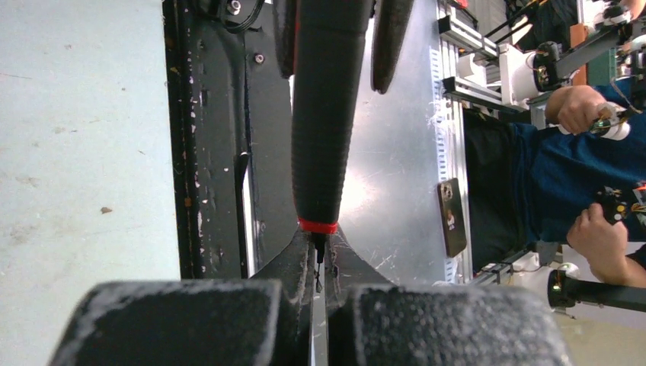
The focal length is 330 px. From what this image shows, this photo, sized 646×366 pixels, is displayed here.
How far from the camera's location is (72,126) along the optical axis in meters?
0.251

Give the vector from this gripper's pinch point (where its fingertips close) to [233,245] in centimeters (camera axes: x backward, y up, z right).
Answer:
(-18.6, -4.6, -9.2)

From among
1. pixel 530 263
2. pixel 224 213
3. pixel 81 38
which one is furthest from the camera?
pixel 530 263

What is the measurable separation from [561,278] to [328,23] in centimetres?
97.8

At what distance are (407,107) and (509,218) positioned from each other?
1.966 feet

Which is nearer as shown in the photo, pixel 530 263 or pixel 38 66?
pixel 38 66

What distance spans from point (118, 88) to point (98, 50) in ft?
0.103

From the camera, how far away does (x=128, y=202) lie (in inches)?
10.83

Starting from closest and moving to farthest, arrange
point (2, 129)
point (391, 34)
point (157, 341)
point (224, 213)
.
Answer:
point (157, 341)
point (391, 34)
point (2, 129)
point (224, 213)

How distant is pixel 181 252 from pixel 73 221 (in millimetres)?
88

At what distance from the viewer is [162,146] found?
11.67 inches

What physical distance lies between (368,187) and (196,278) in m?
0.272

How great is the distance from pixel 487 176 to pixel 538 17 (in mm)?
1947

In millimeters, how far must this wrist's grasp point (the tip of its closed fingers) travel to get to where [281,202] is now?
232

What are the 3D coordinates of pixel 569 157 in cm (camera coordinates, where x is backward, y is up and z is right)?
(-83.6, 6.8, 63.0)

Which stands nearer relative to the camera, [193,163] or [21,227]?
[21,227]

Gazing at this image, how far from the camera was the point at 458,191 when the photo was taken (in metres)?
0.667

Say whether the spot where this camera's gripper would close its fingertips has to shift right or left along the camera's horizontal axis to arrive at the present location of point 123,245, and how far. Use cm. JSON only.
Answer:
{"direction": "left", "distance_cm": 16.6}

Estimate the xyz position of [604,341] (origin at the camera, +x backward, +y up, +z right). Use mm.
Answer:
(-798, -388, 686)

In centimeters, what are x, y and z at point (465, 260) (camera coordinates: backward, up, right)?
(-69.6, -16.3, 30.0)

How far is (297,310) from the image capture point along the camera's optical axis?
0.044 meters

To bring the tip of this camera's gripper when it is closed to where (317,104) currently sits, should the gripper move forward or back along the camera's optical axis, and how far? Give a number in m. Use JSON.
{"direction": "back", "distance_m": 0.059}

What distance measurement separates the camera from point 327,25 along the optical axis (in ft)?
0.264

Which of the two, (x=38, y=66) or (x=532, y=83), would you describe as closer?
(x=38, y=66)

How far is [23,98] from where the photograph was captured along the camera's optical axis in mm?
233

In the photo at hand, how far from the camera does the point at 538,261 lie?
3.140 ft

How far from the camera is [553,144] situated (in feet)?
2.978
